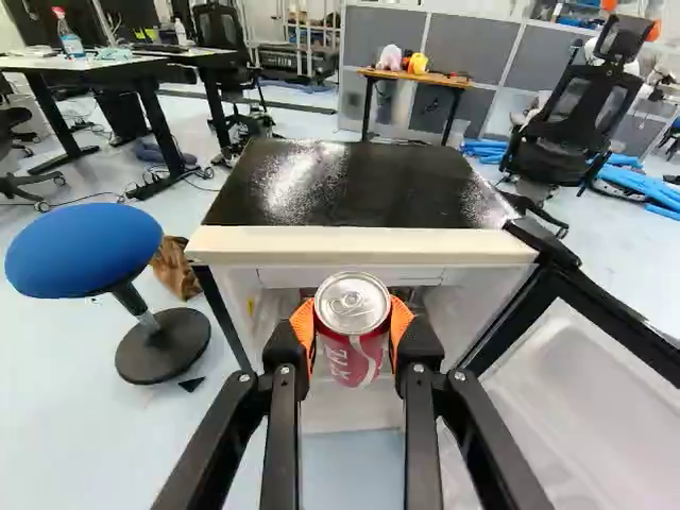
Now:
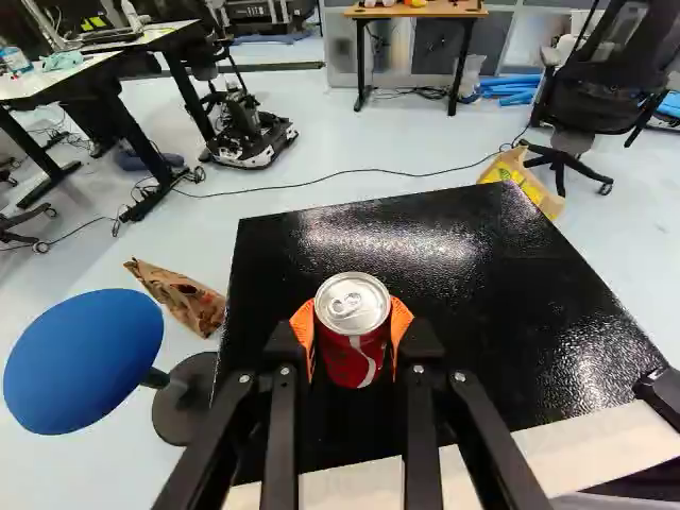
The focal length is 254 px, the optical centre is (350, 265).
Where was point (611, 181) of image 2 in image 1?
[566, 226]
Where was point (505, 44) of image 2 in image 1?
[487, 115]
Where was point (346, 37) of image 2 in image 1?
[358, 92]
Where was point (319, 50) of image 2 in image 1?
[333, 101]
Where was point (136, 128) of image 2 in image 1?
[164, 119]
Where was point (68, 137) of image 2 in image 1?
[92, 127]
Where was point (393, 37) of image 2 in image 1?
[396, 96]
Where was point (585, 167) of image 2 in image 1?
[545, 213]
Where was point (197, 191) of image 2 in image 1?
[203, 185]
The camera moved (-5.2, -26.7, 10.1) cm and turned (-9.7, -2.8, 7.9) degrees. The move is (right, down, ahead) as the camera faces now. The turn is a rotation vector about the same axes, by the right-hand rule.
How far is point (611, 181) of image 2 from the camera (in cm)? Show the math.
Same point in image 1: (566, 226)
Lens distortion: too large to triangulate
Depth ≈ 154.7 cm
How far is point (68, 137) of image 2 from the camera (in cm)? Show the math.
Same point in image 1: (92, 127)
Lens distortion: too large to triangulate
Depth ≈ 253.9 cm
